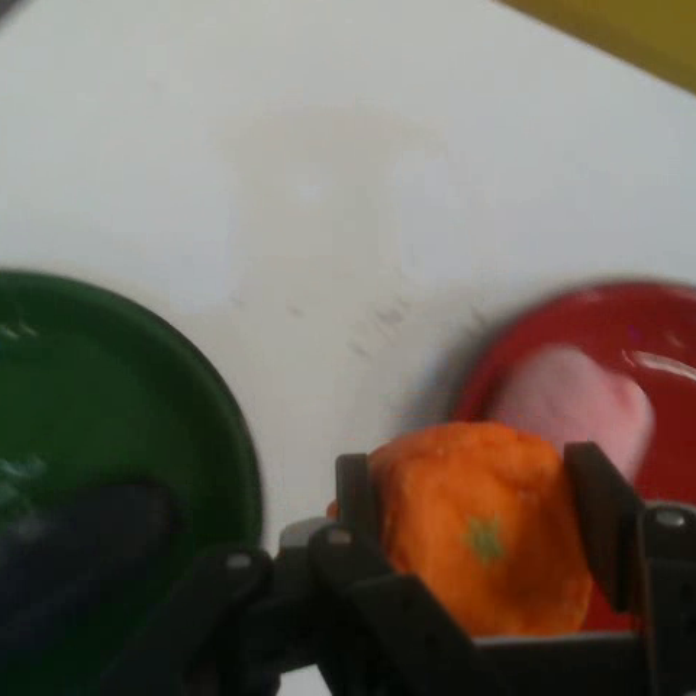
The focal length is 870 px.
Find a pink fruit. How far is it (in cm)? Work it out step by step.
Pixel: (577, 405)
Opposite edges: (512, 372), (650, 437)
Size in pixels = √((650 - 512)² + (437 - 372)²) = 153 px
True size ≈ 6.2 cm
Distance = focal length × true size / size in pixels = 870 × 6.2 / 153 = 35.3 cm
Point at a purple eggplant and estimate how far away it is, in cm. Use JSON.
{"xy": [6, 579], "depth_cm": 30.2}
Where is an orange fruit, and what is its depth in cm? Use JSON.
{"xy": [482, 544], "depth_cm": 16.1}
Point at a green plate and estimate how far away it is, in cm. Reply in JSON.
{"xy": [63, 377], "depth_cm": 38.8}
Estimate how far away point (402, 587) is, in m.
0.112
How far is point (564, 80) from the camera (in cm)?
54.4
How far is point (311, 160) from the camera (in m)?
0.477
